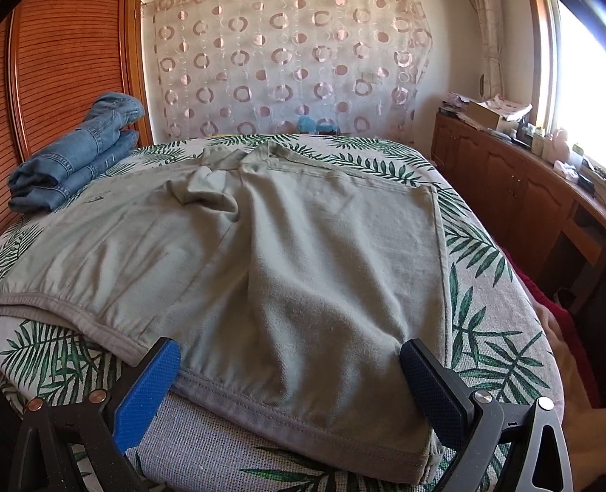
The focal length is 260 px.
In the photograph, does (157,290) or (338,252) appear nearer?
(157,290)

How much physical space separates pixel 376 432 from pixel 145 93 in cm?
266.1

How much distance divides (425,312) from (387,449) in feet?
0.258

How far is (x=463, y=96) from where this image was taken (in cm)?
150.1

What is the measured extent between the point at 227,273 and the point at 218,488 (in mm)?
121

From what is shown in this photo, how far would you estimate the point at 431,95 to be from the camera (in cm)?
171.5

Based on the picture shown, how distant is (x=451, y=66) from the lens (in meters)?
1.528

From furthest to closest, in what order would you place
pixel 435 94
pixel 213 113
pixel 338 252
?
pixel 213 113, pixel 435 94, pixel 338 252

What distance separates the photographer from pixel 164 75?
1.715 m

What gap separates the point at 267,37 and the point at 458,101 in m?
1.499

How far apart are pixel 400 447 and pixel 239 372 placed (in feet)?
0.261

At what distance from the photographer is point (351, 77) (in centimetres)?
172.7

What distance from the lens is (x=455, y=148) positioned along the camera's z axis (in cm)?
157.5

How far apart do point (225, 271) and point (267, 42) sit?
7.045ft

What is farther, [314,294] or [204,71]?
[204,71]

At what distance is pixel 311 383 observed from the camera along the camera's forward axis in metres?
0.106

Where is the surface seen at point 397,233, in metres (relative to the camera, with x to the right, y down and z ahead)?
(0.072, -0.010, 0.195)

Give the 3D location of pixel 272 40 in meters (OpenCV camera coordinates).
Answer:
(-0.204, -1.587, 1.577)

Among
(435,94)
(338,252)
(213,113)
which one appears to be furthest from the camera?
(213,113)

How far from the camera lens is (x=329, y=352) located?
0.115 meters

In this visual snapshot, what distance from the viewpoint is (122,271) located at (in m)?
0.158

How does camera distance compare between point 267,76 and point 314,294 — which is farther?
point 267,76

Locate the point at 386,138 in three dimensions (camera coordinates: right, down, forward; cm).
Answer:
(67.8, -87.1, 195.8)
